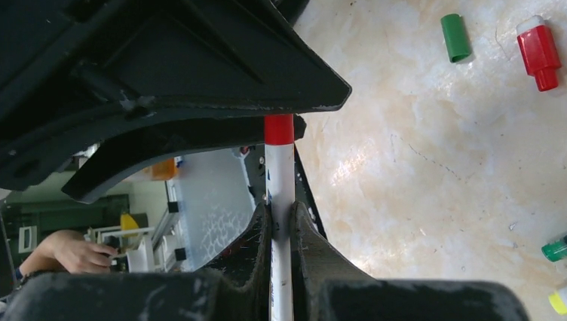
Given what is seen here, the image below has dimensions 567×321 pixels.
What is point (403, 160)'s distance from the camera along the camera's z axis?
260mm

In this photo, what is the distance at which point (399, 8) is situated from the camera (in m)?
0.258

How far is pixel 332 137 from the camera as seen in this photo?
0.333 metres

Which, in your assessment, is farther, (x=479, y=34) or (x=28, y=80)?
(x=479, y=34)

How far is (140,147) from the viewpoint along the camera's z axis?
0.159m

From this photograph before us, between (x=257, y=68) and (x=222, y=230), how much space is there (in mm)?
493

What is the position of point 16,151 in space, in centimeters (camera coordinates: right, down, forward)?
(-7.0, -0.2, 8.7)

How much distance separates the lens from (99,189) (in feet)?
0.506

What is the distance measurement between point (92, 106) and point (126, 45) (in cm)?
2.3

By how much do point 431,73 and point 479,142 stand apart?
2.46 inches

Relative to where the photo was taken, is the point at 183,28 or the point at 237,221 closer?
the point at 183,28

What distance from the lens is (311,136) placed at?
1.192 ft

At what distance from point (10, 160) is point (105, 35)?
4.3 centimetres

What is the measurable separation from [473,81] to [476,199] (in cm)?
7.8

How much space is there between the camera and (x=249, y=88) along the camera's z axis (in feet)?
0.388

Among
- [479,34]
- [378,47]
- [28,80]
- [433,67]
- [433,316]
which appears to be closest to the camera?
[433,316]

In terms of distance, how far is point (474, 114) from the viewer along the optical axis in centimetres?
21.1

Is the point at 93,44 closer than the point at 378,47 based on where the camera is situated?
Yes

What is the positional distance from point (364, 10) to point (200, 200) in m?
0.500

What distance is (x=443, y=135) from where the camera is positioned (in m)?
0.230

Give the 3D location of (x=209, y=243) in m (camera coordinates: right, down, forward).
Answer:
(-0.143, 0.162, 0.635)

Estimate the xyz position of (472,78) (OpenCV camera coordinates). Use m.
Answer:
(0.125, -0.054, 0.211)

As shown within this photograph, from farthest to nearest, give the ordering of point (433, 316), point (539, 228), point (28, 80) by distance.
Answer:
point (539, 228) → point (28, 80) → point (433, 316)
